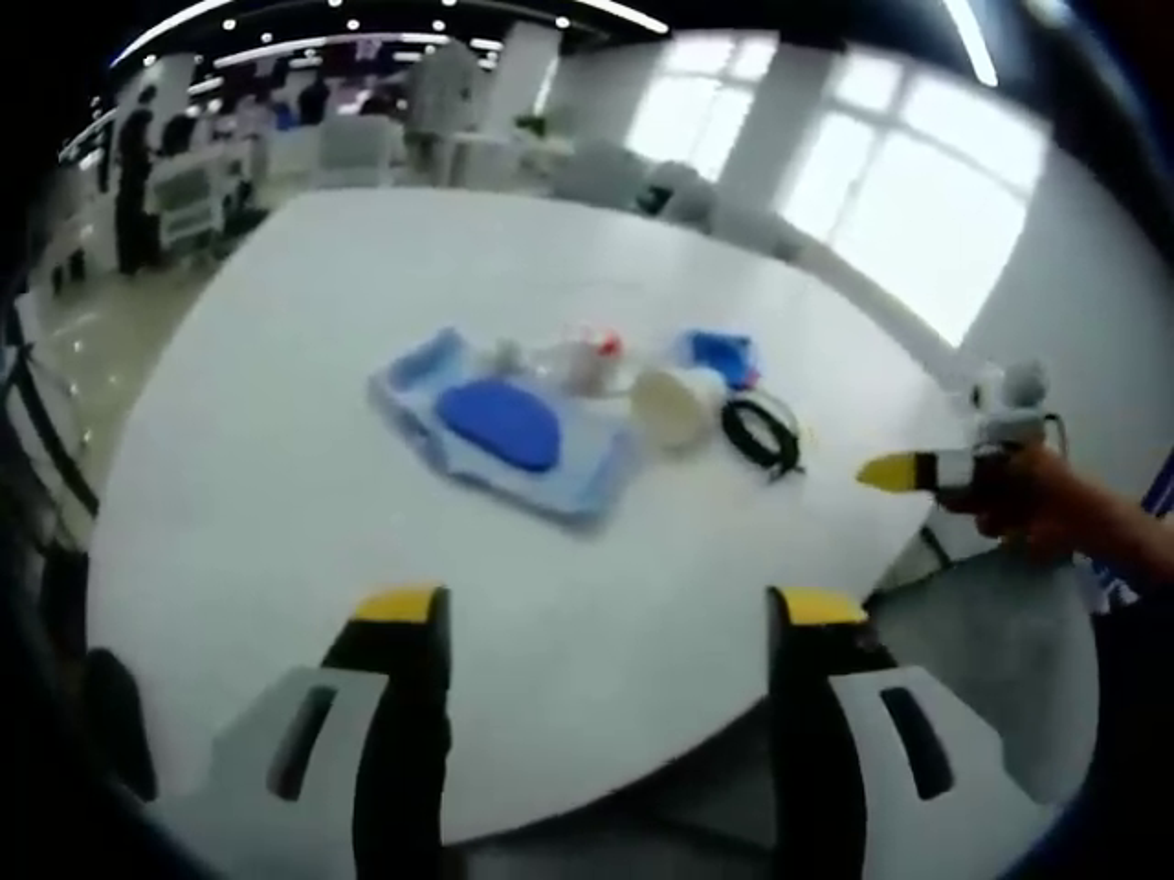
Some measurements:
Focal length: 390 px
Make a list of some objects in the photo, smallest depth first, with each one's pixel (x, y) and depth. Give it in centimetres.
1. blue oval object: [510, 424], 29.8 cm
2. light blue cloth: [598, 453], 31.1 cm
3. white cup: [675, 409], 33.6 cm
4. white cup: [587, 369], 35.6 cm
5. blue package: [730, 356], 49.4 cm
6. gray chair: [354, 151], 137.6 cm
7. gray chair: [760, 231], 157.0 cm
8. gray chair: [598, 173], 204.0 cm
9. gray chair: [690, 204], 209.5 cm
10. gray chair: [483, 164], 232.3 cm
11. gray chair: [668, 175], 247.2 cm

